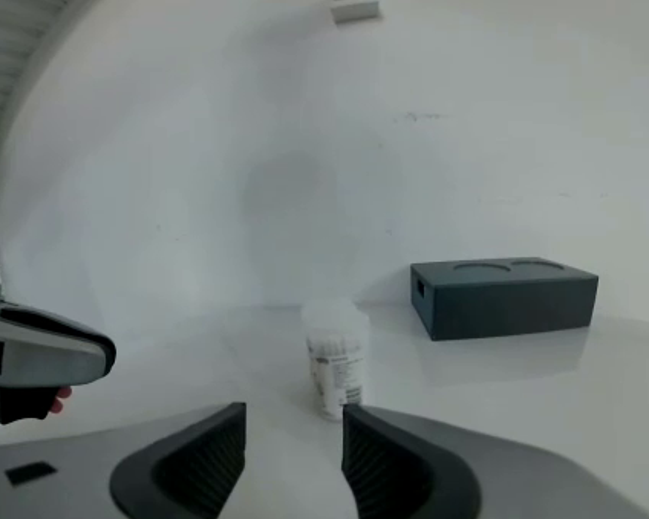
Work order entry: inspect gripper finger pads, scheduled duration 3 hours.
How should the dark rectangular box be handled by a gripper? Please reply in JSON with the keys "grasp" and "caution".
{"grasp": "Close the fingers on two opposite sides of the box and lift it level.", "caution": "Use moderate force, as the box may be hollow, and avoid knocking the nearby container."}
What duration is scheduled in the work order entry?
3 hours
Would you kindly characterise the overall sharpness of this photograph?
The photograph is somewhat soft, with little fine detail.
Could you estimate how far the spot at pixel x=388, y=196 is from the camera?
390 mm
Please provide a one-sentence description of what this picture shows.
The picture shows a pale surface against a pale wall, with a whitish translucent container of thin white sticks and a dark rectangular box beyond two black gripper fingers, and part of a grey and black device at the left edge.
